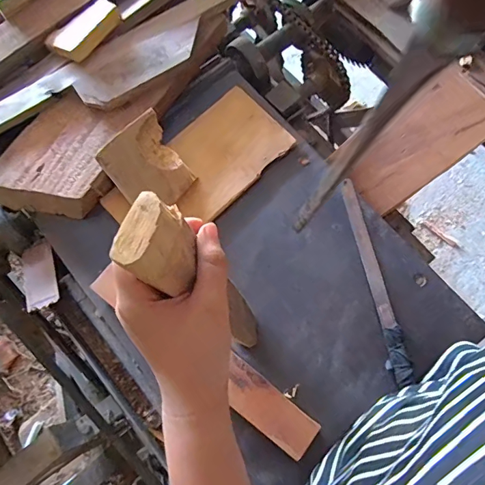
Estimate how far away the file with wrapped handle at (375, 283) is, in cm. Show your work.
Endpoints: (342, 181), (405, 386)
Physical span ≈ 29.8 cm
Span in pixels = sqrt((405 - 342)^2 + (386 - 181)^2) = 214 px
Focal length ≈ 420 px
Distance from the camera = focal length * physical span / span in pixels = 420 * 29.8 / 214 = 58.5 cm
